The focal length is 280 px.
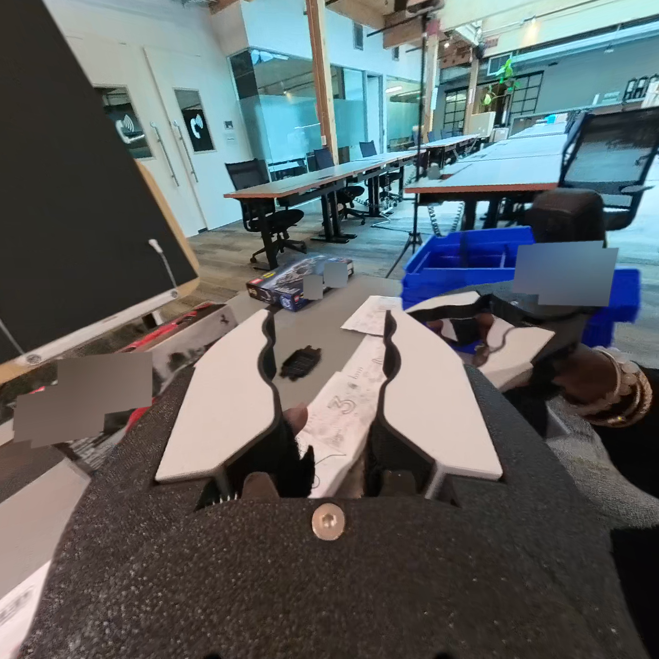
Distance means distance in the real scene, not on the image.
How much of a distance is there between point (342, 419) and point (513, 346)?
0.796 ft

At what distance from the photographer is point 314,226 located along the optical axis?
169.26 inches

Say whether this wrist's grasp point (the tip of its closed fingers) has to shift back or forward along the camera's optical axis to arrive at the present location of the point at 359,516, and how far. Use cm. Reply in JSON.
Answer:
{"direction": "back", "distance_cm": 9.4}

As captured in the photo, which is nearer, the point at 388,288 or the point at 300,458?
the point at 300,458

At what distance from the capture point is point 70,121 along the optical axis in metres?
0.38

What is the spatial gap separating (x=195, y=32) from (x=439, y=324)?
6.28 metres

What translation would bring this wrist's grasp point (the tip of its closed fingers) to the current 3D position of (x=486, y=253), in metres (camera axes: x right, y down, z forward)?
(0.322, -0.147, 0.422)

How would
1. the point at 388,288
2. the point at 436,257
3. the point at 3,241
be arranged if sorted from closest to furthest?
the point at 3,241, the point at 436,257, the point at 388,288

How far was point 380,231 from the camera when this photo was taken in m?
3.67

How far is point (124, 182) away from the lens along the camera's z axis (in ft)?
1.40

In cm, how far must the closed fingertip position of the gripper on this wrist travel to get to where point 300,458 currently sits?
25.4

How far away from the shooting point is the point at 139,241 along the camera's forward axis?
17.33 inches

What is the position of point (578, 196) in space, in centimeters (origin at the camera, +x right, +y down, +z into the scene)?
(17.5, -9.4, 19.4)

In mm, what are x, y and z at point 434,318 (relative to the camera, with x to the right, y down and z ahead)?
(108, -12, 285)

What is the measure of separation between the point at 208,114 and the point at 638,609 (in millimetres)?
6185

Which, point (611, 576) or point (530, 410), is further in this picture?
point (530, 410)

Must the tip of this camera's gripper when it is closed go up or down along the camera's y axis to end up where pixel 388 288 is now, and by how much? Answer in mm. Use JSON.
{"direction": "up", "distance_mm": 103}

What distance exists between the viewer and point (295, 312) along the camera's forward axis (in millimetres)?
699

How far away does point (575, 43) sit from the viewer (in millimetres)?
4658

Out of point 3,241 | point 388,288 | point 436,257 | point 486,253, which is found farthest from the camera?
point 388,288

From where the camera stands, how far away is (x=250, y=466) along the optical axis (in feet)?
0.22

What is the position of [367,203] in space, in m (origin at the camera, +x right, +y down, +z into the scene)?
(0.584, -1.942, 4.257)

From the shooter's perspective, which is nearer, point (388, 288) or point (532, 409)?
point (532, 409)

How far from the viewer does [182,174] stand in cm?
444.6

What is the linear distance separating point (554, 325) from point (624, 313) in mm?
231

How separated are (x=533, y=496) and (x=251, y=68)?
20.728 feet

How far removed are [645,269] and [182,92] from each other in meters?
5.94
